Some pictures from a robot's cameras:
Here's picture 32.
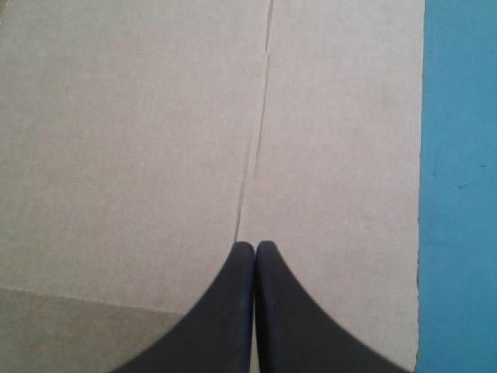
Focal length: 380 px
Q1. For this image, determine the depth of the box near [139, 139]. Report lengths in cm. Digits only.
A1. 24.6

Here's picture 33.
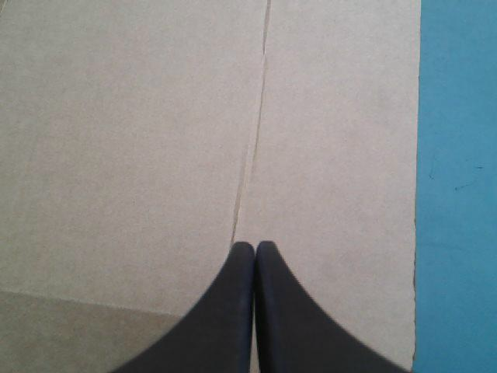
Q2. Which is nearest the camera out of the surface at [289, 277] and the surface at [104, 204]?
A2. surface at [289, 277]

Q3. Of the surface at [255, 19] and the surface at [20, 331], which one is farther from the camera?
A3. surface at [255, 19]

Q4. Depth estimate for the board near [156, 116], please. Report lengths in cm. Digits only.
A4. 25.0

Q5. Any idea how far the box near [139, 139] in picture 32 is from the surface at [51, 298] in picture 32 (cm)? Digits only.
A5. 10.5

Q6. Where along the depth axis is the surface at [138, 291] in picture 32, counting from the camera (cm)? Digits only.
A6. 21.9

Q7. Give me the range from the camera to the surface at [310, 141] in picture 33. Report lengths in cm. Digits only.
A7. 24.0

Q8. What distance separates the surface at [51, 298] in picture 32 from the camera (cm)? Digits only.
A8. 22.1

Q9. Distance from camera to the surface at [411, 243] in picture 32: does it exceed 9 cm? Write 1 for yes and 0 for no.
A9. 1

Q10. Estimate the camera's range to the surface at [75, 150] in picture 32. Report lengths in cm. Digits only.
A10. 24.6

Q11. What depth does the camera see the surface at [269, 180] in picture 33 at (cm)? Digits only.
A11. 23.4

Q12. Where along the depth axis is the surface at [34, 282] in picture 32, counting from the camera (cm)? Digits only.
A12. 22.4

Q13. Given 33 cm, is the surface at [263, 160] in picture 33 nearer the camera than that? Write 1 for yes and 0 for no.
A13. 1

